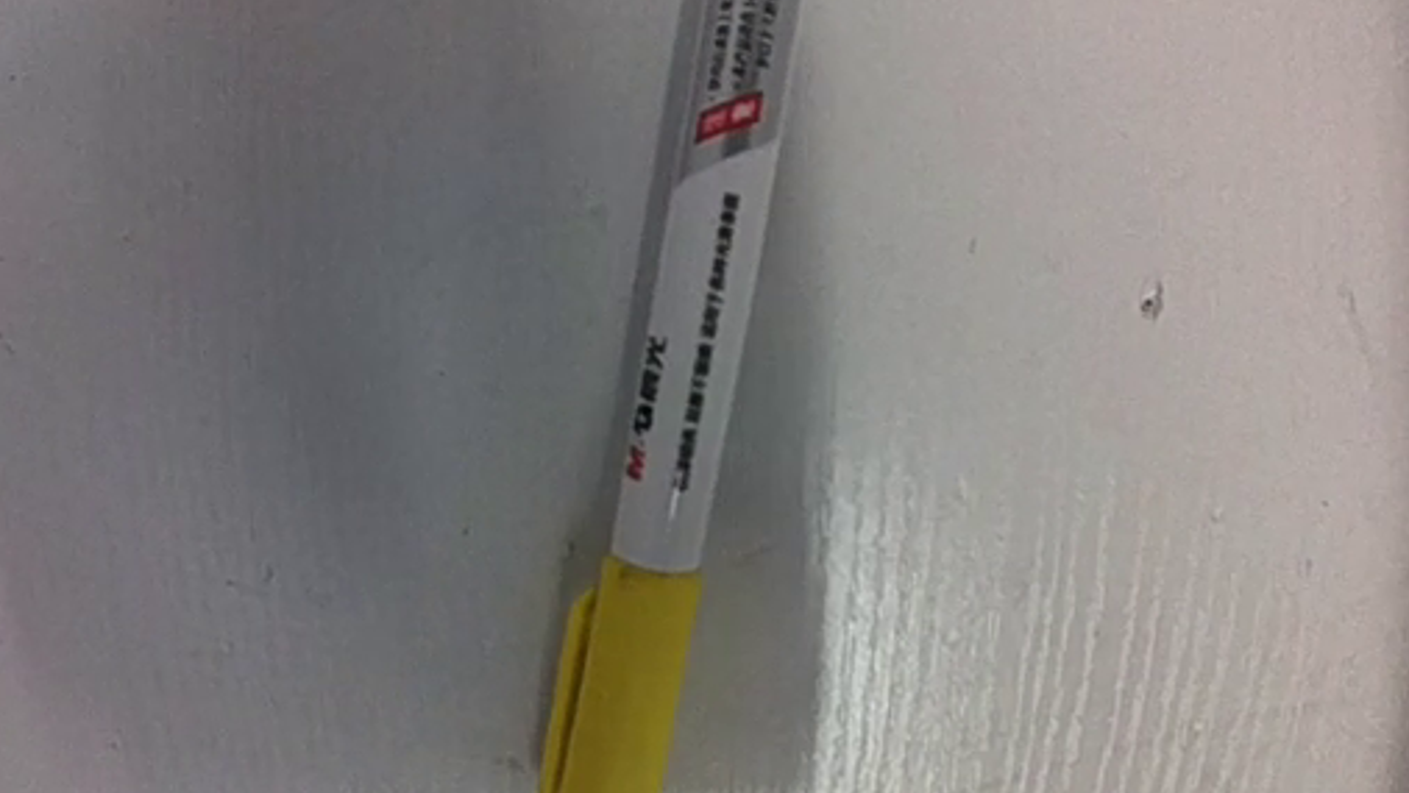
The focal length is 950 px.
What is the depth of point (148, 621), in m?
0.114
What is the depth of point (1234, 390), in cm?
10.7
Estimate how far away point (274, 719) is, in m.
0.116
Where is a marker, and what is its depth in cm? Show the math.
Position in the image: (694, 304)
Opposite edges: (643, 317), (745, 336)
Apparent size = sqrt((745 - 643)^2 + (336 - 317)^2) = 104 px
Actual size: about 1.1 cm
Depth = focal length * actual size / apparent size = 950 * 1.1 / 104 = 10.0 cm
